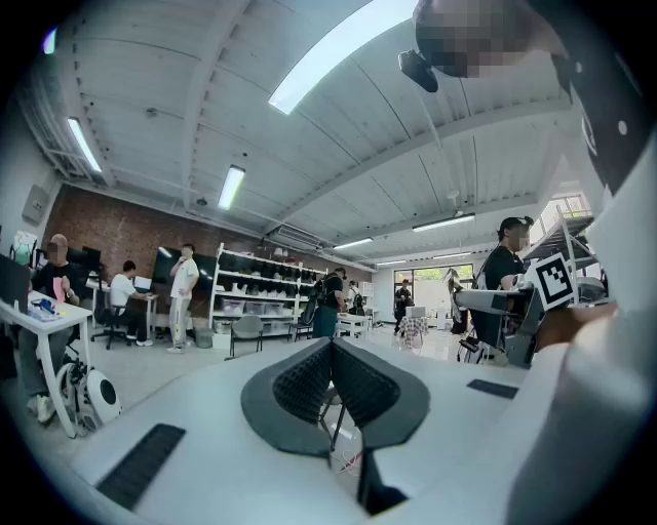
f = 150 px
Pixel <294, 180> to pixel <373, 158>, how far in metres? Just the number. 1.25
Pixel <374, 187> to pixel <223, 344>, how far in metres? Just the number. 3.84
Pixel <258, 162> to pixel <332, 237>, how far in metres? Just the number. 3.00
What's the distance from my viewpoint to pixel <258, 162> in metres? Just the number. 1.86
With pixel <373, 158> as zero, what's the depth of pixel <332, 237> in metres? Just the number. 2.86
Estimate the camera's range to pixel <223, 344>. (in metres) Just the number. 2.36
Of pixel <406, 142> and pixel <294, 180>, which is a longer way from the camera? pixel <294, 180>
If I'm looking through this camera, how far away is pixel <374, 187> in metres? Just the number. 2.30
